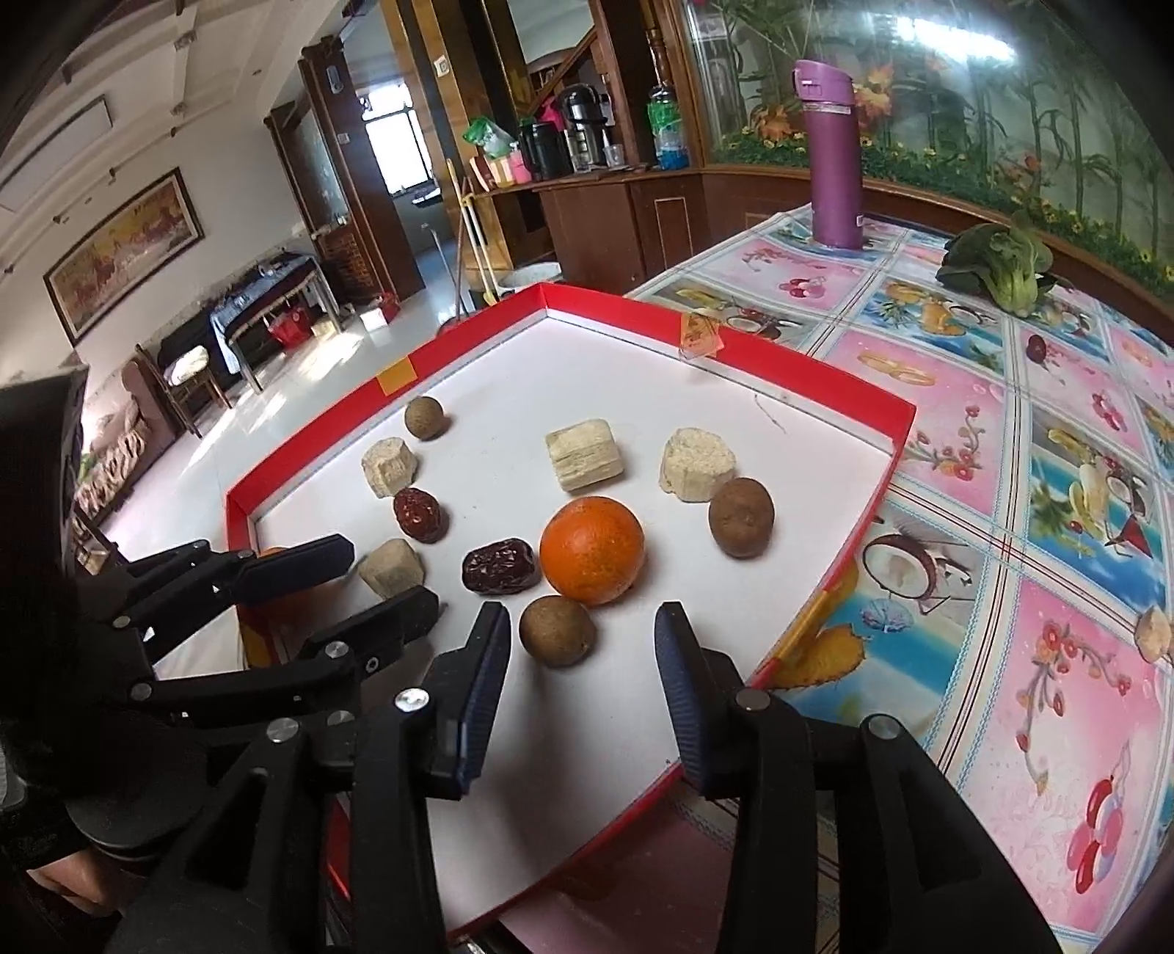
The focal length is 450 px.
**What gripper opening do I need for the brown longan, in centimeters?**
2.4 cm

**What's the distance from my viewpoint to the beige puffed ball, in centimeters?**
15.9 cm

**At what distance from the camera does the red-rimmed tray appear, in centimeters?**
17.0 cm

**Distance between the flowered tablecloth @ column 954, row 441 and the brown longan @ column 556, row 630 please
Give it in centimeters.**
21.8 cm

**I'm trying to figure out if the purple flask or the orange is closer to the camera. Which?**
The orange

